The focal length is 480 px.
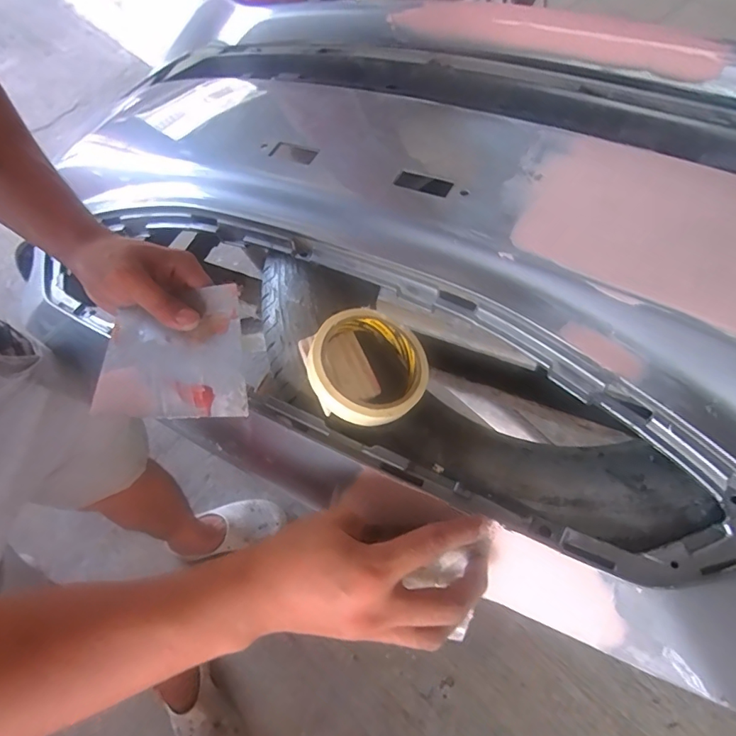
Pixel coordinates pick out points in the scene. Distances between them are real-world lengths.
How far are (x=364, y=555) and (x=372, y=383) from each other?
137 mm

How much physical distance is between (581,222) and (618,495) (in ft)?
0.678

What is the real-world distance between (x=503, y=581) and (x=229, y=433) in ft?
0.806

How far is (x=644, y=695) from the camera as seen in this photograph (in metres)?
1.045

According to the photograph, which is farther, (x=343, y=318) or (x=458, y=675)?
(x=458, y=675)

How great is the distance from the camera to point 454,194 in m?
0.395

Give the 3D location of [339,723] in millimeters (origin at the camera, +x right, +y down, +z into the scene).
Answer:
(-61, 760, 1017)

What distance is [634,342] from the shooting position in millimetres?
337

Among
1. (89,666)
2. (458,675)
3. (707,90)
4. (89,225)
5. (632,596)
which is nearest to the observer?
(89,666)

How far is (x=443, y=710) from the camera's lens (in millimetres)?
1033

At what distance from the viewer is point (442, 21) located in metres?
0.589

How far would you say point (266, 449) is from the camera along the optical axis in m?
0.395

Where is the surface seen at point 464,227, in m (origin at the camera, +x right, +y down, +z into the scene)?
(0.077, -0.111, 0.377)

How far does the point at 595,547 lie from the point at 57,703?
0.335 meters

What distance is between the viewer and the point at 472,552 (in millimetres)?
333

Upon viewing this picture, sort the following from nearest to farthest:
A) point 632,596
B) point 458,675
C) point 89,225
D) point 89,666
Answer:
point 89,666
point 632,596
point 89,225
point 458,675

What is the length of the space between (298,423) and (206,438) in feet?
0.336

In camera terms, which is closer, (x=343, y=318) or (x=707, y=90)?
(x=343, y=318)

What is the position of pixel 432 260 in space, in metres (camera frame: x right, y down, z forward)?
(0.051, -0.085, 0.378)

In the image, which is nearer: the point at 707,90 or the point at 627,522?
the point at 627,522

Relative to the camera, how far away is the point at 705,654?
307 mm

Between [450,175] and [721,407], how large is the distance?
27.0 cm

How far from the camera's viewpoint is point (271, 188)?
449 mm
